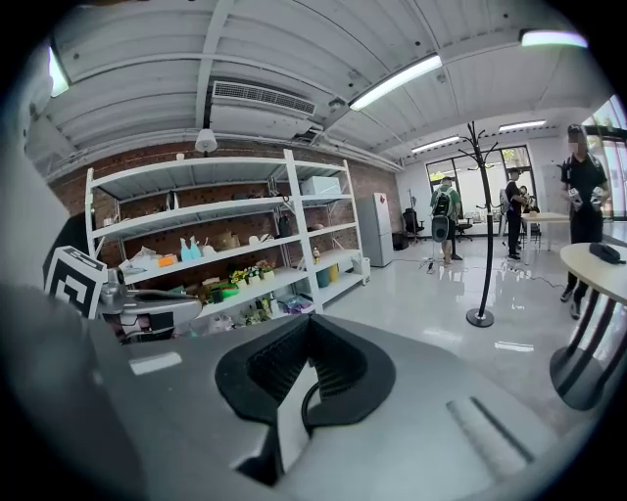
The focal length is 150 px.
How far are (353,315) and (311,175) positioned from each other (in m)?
1.891

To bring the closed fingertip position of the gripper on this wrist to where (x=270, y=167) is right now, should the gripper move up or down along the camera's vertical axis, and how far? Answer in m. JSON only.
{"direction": "up", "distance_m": 0.935}

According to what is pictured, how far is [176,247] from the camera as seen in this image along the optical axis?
1285 mm

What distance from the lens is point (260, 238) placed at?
1850mm

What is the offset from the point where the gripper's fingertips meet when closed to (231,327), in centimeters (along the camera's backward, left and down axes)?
(-106.6, 74.0, 68.6)

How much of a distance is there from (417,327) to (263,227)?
6.684ft

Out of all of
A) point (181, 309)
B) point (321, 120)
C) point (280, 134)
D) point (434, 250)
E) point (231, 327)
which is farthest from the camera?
point (434, 250)

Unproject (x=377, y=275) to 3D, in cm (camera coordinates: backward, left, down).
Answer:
(-242.0, -113.5, 48.3)

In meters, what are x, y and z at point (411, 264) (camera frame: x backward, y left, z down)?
(-2.489, -1.892, 0.323)

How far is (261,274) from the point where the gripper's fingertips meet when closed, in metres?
1.570

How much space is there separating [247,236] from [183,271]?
85.6 centimetres

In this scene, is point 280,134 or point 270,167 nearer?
point 270,167

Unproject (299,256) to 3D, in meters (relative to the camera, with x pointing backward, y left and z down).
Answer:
(-2.203, 0.197, 0.137)

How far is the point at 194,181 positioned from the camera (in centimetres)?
122.1

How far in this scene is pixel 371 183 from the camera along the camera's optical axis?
137.56 inches

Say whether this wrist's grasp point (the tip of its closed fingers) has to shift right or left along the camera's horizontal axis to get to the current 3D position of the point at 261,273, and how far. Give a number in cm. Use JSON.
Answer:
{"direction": "left", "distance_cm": 55.7}

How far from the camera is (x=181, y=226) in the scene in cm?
128.2

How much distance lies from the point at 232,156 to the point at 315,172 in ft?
3.736

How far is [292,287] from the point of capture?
6.741 feet

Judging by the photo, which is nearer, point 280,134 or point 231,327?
point 231,327

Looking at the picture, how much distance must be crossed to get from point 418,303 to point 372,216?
1.702 m

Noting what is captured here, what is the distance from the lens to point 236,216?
1.667 metres

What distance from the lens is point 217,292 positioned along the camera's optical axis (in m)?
1.048

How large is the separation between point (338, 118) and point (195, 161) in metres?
1.981

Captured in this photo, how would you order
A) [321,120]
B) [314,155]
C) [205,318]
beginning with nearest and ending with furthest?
[205,318] < [321,120] < [314,155]

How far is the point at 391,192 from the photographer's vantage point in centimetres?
417.0

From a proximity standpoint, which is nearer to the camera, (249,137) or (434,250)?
(249,137)
